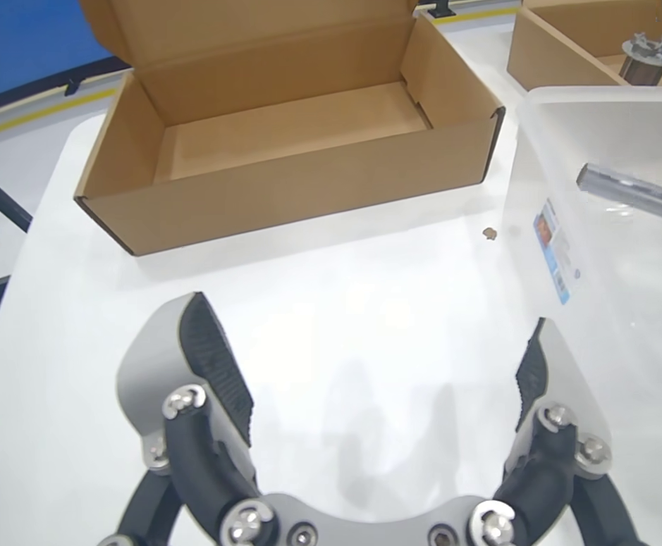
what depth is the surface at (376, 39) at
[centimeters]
approx. 37.5 centimetres
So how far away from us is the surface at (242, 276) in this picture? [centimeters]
approx. 27.3 centimetres
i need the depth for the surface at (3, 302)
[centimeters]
approx. 29.4 centimetres
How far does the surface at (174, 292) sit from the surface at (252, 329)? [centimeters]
approx. 7.7 centimetres
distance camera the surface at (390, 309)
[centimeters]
approx. 23.8 centimetres
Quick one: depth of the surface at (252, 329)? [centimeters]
approx. 24.3 centimetres
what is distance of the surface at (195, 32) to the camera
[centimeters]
approx. 35.3 centimetres
